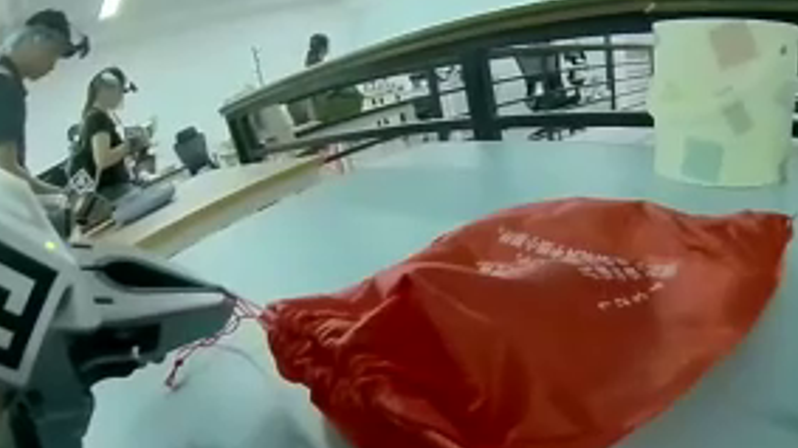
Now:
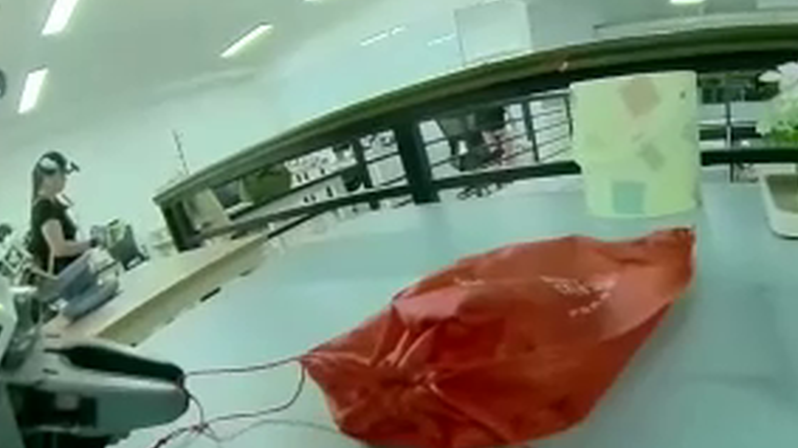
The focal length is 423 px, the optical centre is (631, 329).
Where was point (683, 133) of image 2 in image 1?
[777, 96]
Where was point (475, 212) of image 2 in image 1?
[536, 158]
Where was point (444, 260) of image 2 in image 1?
[489, 205]
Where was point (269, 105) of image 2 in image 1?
[351, 28]
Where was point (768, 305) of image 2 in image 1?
out of view
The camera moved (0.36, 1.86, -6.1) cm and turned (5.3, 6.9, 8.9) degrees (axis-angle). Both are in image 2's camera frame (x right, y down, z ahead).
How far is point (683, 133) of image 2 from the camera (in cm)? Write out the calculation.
Same point in image 1: (777, 96)
Lens distortion: too large to triangulate
Depth by eye ≈ 52.7 cm
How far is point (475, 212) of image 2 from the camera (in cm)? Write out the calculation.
Same point in image 1: (536, 158)
Lens distortion: too large to triangulate
Depth by eye ≈ 71.4 cm
